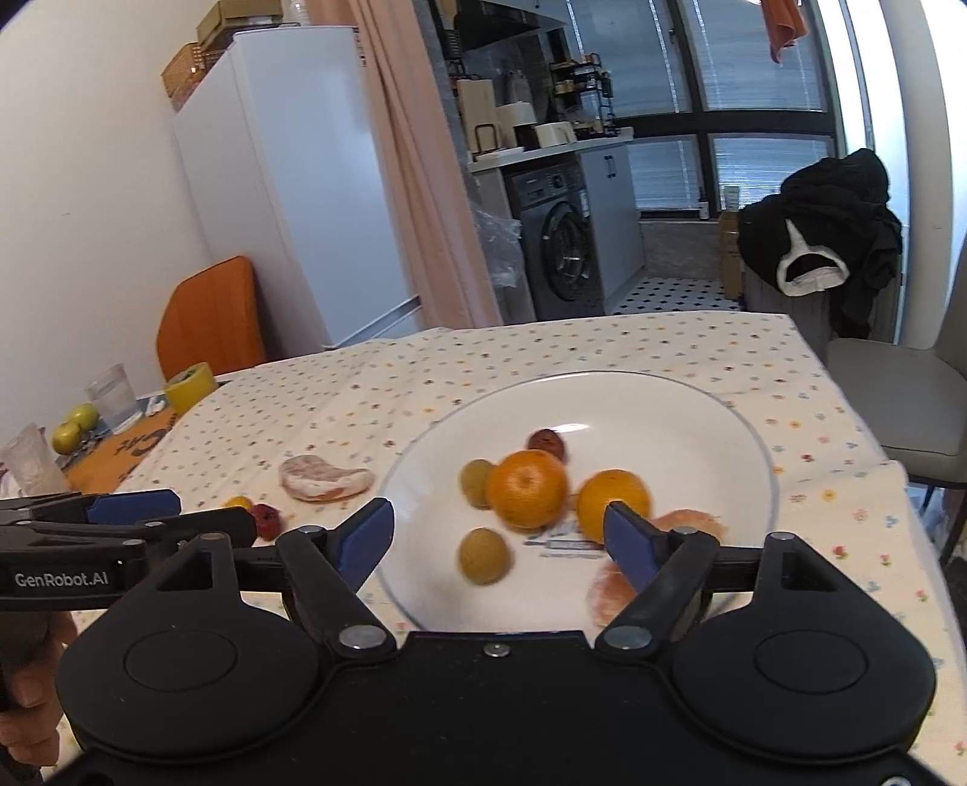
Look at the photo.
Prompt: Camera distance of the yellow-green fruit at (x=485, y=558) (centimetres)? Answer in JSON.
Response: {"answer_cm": 21.0}

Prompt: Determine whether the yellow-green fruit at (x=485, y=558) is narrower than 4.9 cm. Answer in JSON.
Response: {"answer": true}

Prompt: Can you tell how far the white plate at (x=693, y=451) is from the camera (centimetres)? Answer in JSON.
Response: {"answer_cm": 24.0}

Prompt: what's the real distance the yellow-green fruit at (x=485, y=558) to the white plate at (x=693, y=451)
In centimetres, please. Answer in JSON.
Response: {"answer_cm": 13.1}

